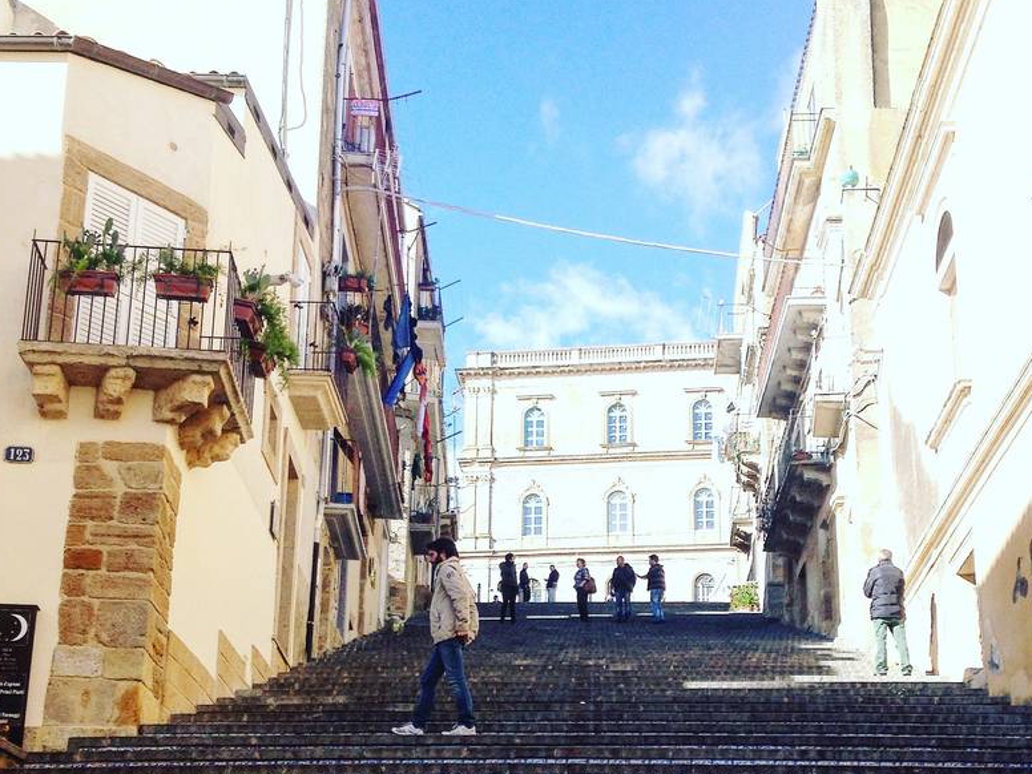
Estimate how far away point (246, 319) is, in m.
15.367
